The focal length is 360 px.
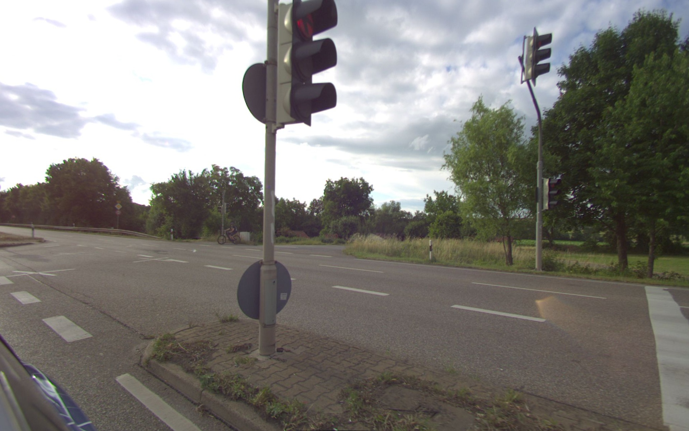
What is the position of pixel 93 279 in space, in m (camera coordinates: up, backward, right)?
(-1.59, -8.95, -6.15)

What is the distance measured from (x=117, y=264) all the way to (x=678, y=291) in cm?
1671

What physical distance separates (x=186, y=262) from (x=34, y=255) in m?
7.94

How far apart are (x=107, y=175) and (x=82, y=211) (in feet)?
22.9

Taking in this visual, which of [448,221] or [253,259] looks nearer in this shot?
[253,259]

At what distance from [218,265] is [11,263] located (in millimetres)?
7329

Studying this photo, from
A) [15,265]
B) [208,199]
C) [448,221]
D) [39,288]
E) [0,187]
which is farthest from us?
[448,221]

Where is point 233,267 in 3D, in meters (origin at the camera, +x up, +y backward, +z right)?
(-1.78, -12.31, -3.62)

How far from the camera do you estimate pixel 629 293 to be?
27.9 feet

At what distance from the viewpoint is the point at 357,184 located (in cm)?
7252

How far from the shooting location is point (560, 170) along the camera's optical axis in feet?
60.1

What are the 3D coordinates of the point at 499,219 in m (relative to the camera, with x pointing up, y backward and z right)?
(-0.26, -17.98, 8.07)

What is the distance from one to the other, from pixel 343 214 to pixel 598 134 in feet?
171

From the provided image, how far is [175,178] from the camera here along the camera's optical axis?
37.2m

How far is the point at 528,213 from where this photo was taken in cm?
1699

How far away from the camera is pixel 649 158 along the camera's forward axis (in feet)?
45.8

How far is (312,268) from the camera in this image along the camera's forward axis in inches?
504

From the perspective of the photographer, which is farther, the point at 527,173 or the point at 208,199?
the point at 208,199

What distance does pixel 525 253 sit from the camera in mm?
26256

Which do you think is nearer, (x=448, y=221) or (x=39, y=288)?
(x=39, y=288)

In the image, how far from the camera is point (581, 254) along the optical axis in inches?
2216

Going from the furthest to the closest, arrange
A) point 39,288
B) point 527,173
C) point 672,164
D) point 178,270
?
point 527,173 > point 672,164 > point 178,270 > point 39,288

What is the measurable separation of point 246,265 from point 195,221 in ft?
85.4
